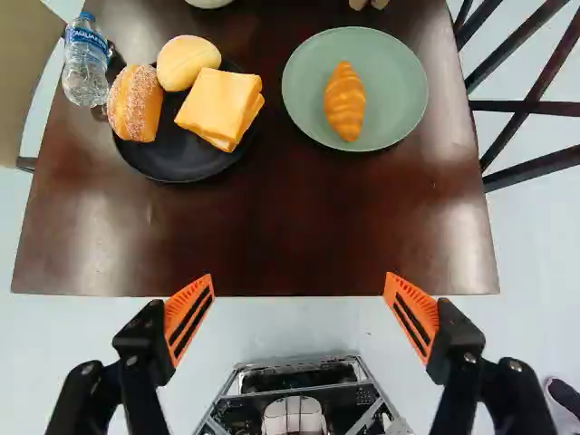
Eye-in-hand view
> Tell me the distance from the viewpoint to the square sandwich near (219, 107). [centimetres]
33.8 cm
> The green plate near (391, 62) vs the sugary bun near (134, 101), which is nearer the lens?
The sugary bun
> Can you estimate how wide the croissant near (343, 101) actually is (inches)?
2.7 in
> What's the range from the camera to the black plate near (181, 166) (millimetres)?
366 mm
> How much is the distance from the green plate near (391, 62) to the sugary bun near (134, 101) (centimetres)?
44.3 cm
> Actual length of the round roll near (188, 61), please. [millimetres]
107 mm
